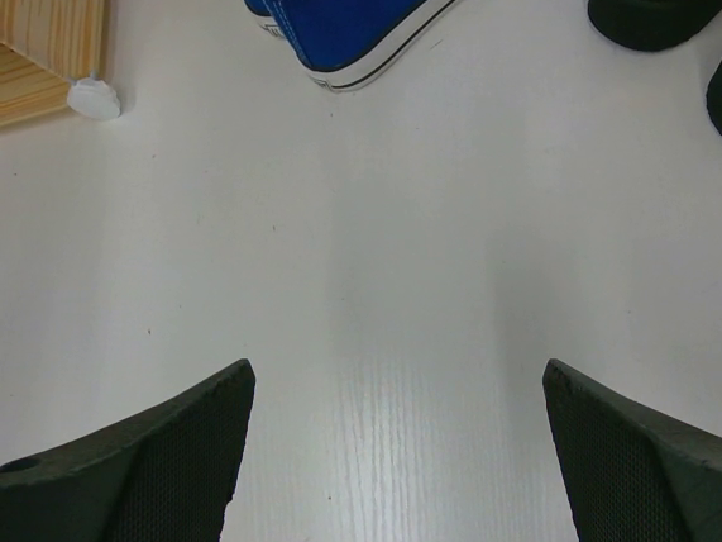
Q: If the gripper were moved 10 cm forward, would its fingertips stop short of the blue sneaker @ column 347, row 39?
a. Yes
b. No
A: a
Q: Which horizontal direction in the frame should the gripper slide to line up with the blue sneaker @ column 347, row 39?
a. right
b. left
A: b
